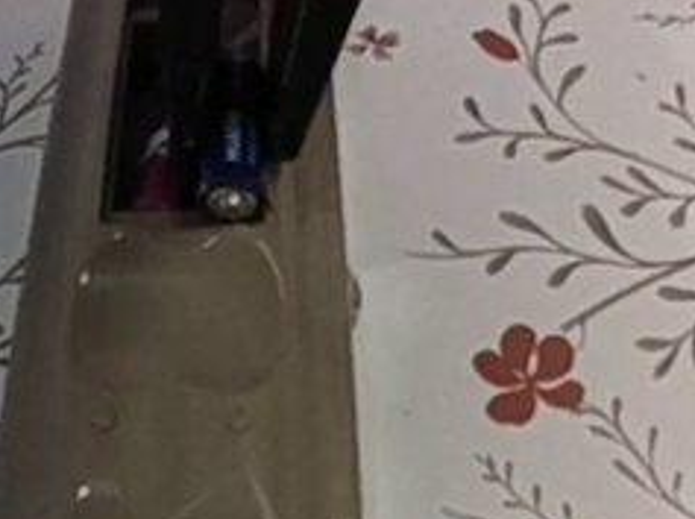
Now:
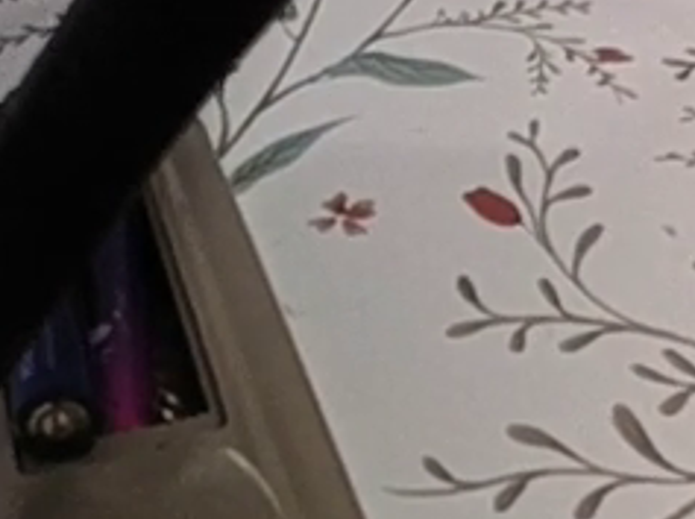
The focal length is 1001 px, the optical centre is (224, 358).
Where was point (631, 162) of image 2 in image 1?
[614, 19]
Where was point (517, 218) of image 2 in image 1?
[515, 55]
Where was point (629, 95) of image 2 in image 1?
out of view
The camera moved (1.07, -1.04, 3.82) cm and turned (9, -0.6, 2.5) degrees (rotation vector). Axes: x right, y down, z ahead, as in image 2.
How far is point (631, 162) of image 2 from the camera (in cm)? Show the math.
In image 1: (614, 19)
Lens distortion: too large to triangulate
Estimated depth ≈ 17.2 cm
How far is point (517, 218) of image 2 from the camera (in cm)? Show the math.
In image 1: (515, 55)
Lens distortion: too large to triangulate
Estimated depth ≈ 16.3 cm
